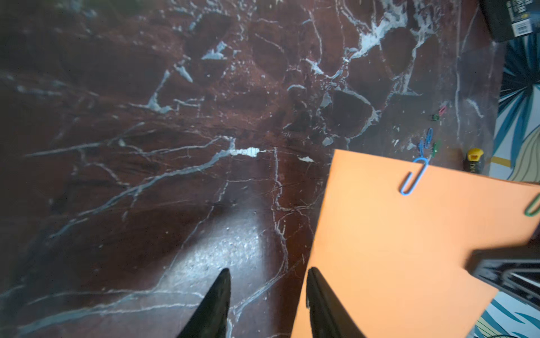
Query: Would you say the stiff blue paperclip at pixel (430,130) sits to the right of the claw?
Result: Yes
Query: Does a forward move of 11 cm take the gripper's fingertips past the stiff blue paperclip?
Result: No
